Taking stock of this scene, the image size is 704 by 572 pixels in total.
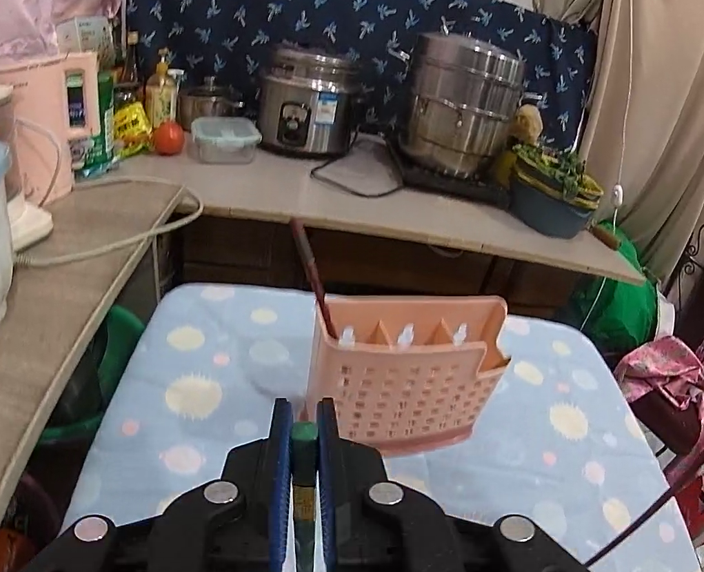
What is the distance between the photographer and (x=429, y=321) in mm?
401

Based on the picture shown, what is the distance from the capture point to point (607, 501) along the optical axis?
37.7 cm

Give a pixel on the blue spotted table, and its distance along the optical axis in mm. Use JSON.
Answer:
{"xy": [544, 459], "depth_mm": 422}

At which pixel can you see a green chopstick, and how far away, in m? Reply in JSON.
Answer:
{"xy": [303, 528], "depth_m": 0.108}

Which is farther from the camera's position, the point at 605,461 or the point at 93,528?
the point at 605,461

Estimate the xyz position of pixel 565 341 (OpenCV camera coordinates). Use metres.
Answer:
(0.351, 0.087, 0.630)

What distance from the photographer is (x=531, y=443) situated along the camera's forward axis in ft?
1.450

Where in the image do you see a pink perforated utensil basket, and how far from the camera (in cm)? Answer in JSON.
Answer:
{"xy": [406, 384], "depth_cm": 35.3}

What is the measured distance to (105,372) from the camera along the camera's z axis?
674mm

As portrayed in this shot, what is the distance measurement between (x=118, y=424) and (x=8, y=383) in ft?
0.400

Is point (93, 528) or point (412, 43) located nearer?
point (93, 528)

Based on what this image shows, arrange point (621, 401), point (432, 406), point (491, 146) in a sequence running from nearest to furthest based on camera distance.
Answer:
point (432, 406) < point (621, 401) < point (491, 146)

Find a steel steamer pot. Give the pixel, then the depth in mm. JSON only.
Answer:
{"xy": [462, 110], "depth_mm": 856}

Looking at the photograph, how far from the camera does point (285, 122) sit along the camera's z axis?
925 mm

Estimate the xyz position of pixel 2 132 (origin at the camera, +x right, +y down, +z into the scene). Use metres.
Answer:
(-0.485, -0.227, 0.419)

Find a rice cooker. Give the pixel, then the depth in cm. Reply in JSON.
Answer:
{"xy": [309, 107], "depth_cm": 91.2}

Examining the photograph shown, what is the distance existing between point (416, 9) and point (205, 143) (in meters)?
0.731

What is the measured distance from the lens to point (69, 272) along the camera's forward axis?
43.8 cm

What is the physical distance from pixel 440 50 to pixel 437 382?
77.1 cm

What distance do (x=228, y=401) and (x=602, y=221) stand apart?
3.985 feet

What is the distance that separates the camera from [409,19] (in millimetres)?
1044

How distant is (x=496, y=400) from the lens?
0.493 metres
